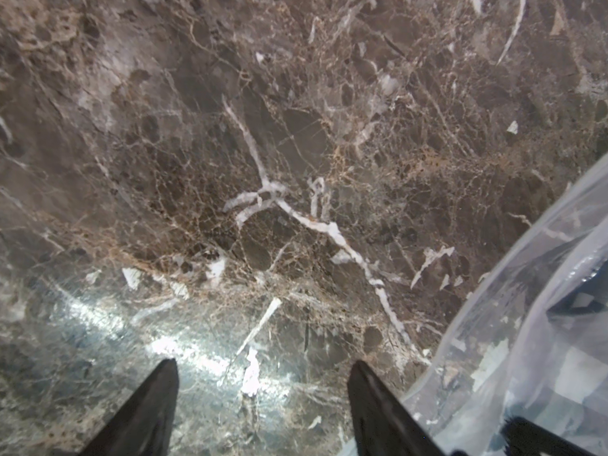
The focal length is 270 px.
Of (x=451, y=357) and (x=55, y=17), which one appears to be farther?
(x=451, y=357)

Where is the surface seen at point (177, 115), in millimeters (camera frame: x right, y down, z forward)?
(-60, -50, 118)

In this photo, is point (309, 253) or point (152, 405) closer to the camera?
point (152, 405)

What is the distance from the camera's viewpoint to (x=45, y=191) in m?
0.10

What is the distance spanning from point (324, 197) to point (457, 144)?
0.346 ft

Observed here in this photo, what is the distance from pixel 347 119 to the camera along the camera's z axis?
0.16 metres

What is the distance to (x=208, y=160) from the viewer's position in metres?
0.13

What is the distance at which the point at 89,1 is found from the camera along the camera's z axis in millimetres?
97

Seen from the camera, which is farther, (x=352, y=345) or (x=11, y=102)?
(x=352, y=345)

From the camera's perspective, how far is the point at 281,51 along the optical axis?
136mm

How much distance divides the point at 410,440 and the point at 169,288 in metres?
0.11

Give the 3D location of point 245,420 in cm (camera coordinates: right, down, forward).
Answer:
(-3.6, 10.7, 15.9)

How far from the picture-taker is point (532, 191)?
242 millimetres

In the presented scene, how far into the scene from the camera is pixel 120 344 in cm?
12.2

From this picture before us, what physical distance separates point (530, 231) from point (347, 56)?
206 mm

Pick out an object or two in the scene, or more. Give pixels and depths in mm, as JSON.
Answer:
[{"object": "dark brown veined marble tabletop", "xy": [186, 349], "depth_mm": 137}]

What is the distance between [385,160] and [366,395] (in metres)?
0.13

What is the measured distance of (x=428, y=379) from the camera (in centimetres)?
22.4
